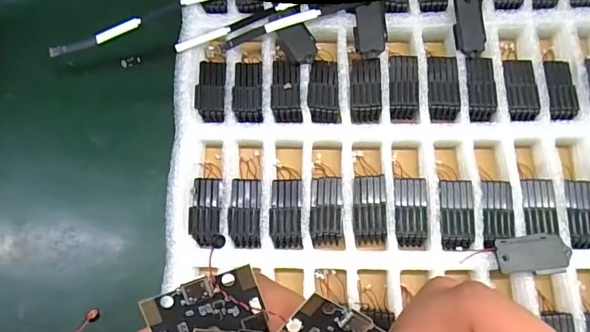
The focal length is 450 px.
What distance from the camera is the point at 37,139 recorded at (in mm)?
345

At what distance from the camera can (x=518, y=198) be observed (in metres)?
0.265

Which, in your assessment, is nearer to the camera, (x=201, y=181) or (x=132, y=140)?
(x=201, y=181)

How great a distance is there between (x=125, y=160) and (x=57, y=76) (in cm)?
9.5

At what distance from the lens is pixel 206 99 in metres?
0.292

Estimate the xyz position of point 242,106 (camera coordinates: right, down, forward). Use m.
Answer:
(-0.034, -0.038, 0.286)

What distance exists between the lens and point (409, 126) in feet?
0.919

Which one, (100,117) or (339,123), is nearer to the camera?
(339,123)

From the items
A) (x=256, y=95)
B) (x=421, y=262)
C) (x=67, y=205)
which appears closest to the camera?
(x=421, y=262)

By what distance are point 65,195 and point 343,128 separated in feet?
0.704

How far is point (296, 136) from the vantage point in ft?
0.926

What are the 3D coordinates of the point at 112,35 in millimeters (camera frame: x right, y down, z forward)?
(-131, -94, 319)

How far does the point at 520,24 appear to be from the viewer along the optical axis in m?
0.295

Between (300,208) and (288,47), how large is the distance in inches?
4.14

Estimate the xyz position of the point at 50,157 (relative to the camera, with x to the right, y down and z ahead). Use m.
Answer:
(-0.187, -0.007, 0.341)

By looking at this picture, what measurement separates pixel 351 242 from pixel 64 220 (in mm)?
214

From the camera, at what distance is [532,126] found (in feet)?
0.910

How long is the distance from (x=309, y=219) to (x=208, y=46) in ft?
0.445

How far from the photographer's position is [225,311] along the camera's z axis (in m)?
0.140

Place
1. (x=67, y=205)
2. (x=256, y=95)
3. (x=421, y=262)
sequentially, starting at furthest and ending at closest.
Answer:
(x=67, y=205) > (x=256, y=95) > (x=421, y=262)

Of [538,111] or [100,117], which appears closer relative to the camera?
[538,111]

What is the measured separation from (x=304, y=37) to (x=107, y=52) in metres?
0.178

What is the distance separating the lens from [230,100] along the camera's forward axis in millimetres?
286
